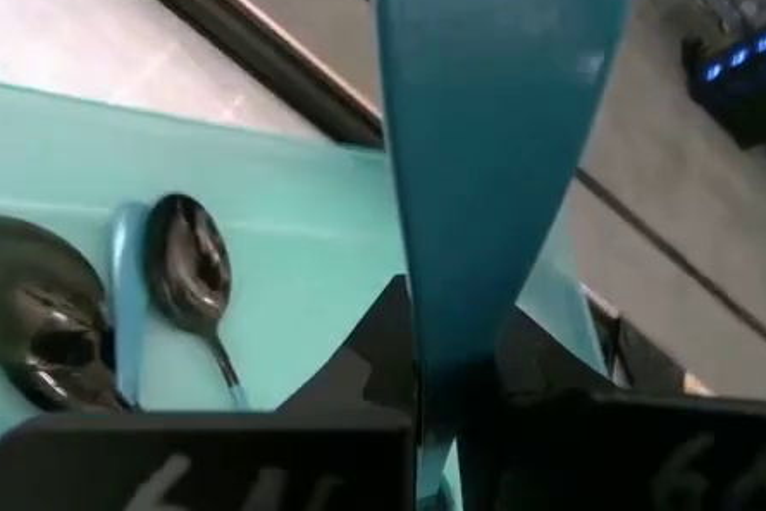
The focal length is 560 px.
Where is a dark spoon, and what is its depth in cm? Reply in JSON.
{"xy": [186, 260], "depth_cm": 20.6}
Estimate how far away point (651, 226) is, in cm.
198.2
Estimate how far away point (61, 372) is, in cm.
17.1
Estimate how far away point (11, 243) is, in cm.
17.6
